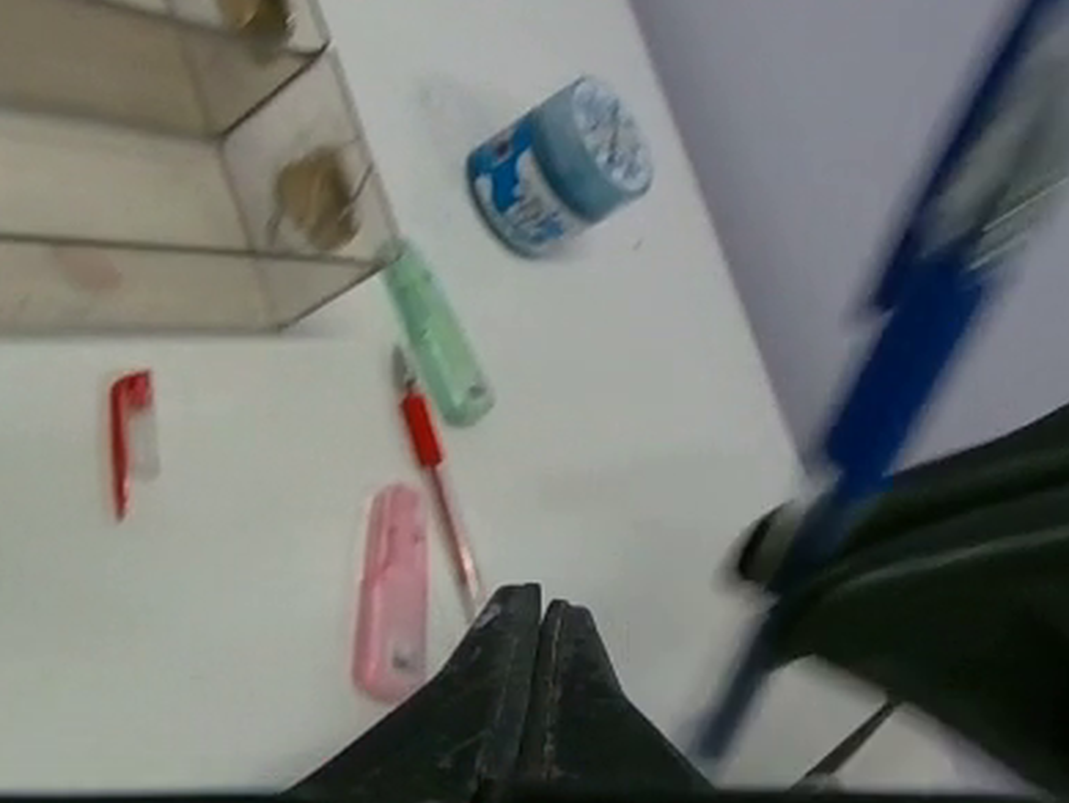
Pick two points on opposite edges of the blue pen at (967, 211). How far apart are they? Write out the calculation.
Real size ≈ 1.2 cm
Endpoints: (924, 187), (1025, 244)
Size in pixels = √((1025 − 924)² + (244 − 187)²) = 116 px
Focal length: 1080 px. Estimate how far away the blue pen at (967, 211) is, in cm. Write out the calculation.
Depth = focal length × real size / size in pixels = 1080 × 1.2 / 116 = 11.2 cm
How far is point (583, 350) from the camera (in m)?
0.58
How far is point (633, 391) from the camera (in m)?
0.61
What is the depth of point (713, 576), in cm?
61.3
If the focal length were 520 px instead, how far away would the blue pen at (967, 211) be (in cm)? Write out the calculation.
Depth = focal length × real size / size in pixels = 520 × 1.2 / 116 = 5.4 cm
